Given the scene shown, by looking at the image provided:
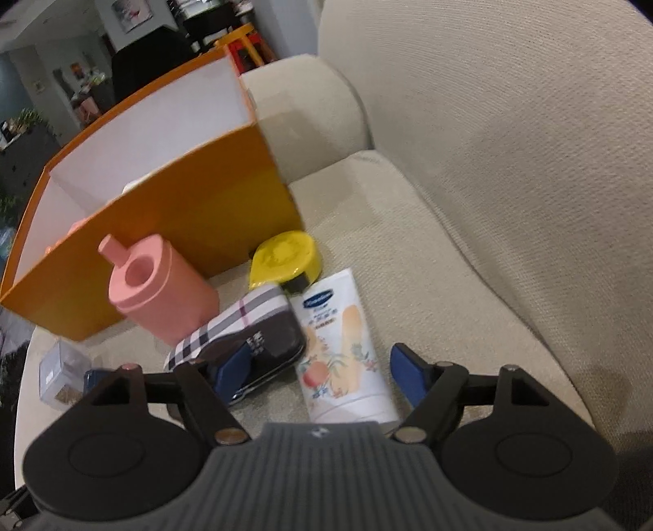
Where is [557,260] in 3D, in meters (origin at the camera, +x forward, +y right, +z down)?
(0.133, 0.130, -0.009)

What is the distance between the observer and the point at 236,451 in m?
0.052

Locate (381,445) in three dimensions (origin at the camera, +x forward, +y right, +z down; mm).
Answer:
(54, 12, 34)

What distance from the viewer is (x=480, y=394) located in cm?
7.8

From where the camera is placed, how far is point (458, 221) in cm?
21.5

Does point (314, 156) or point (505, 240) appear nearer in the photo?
point (505, 240)

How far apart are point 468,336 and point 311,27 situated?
1.817 m

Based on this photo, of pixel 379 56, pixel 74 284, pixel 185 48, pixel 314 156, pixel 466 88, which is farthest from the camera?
pixel 185 48

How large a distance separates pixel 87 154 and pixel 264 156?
29.7 centimetres

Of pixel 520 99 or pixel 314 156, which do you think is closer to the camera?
pixel 520 99

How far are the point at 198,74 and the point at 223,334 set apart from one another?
0.290m

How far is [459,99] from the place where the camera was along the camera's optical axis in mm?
173

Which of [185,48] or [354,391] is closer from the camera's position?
[354,391]

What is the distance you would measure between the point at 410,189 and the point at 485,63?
0.146 metres

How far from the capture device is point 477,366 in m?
0.156

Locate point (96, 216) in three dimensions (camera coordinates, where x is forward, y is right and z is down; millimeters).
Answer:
(154, -146, -39)

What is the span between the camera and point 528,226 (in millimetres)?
150

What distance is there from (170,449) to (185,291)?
14.9 cm

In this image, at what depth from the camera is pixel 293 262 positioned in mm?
203

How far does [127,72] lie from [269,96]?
1843 mm

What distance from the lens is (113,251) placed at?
6.57 inches

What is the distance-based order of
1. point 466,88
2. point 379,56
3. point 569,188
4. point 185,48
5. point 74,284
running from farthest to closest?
point 185,48 → point 379,56 → point 74,284 → point 466,88 → point 569,188

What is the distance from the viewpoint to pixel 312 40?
1351 millimetres
